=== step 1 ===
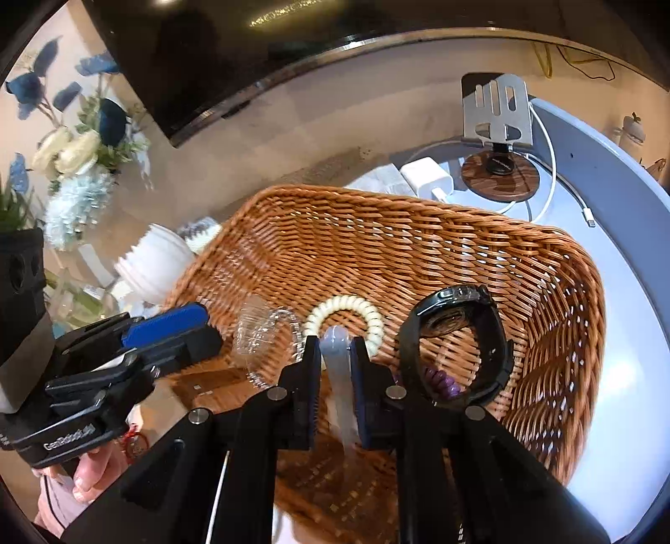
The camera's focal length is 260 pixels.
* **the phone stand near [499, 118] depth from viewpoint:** 16.6 cm
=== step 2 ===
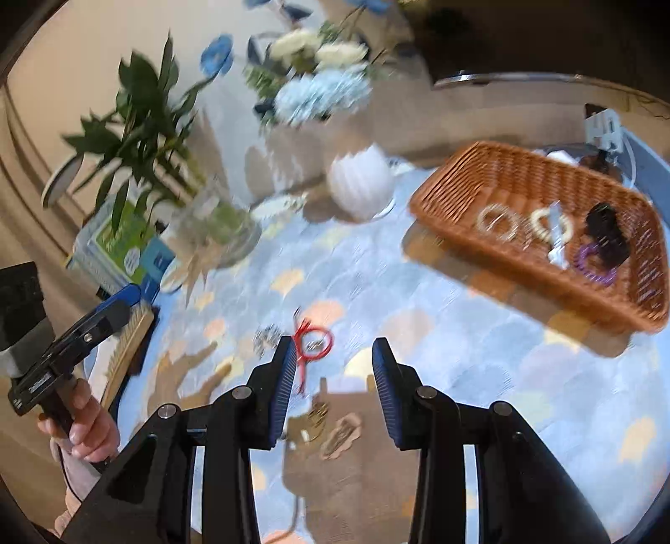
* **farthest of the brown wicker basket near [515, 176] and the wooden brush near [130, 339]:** the wooden brush
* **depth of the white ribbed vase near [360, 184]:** 31.7 cm
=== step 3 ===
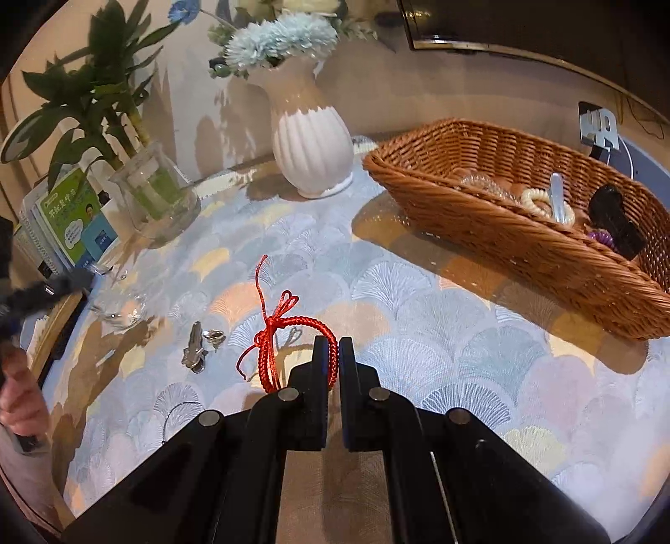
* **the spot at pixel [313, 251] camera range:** 23.5 cm
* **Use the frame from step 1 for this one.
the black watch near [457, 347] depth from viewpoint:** 14.7 cm
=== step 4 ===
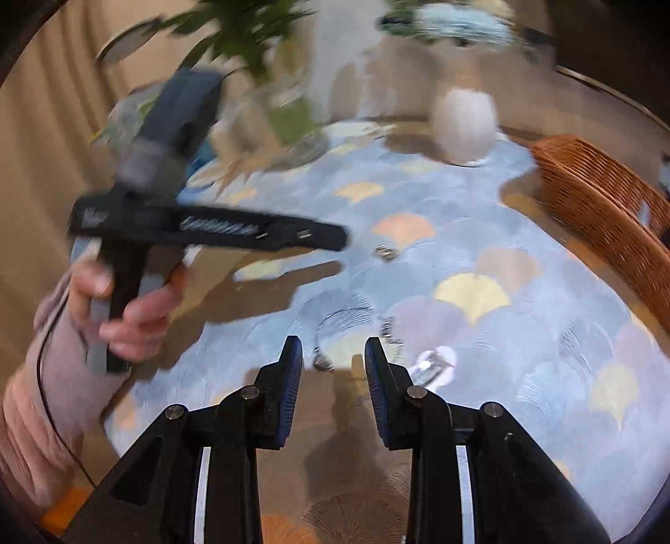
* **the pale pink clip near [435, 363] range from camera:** 14.5 cm
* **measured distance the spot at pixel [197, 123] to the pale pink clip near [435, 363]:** 19.5 cm
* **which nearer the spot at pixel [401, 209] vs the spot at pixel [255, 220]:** the spot at pixel [255, 220]
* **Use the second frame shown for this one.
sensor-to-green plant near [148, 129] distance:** 25.1 cm
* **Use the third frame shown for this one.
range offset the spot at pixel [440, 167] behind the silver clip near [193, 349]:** 4.6 cm
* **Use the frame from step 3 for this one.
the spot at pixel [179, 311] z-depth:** 23.2 cm
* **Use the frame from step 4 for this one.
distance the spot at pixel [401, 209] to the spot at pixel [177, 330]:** 26.0 cm
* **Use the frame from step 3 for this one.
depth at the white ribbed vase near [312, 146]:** 24.6 cm
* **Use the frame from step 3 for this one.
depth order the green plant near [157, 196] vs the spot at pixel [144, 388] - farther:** the green plant near [157, 196]
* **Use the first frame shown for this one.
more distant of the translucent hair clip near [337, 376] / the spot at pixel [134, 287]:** the spot at pixel [134, 287]
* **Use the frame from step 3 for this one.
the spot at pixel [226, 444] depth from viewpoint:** 6.1 cm
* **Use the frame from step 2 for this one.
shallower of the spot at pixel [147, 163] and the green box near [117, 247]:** the spot at pixel [147, 163]
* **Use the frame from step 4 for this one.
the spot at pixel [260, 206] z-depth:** 33.4 cm
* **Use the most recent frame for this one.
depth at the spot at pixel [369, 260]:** 21.8 cm
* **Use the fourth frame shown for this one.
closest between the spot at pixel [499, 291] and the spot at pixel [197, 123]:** the spot at pixel [197, 123]
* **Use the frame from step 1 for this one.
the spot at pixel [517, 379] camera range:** 11.9 cm
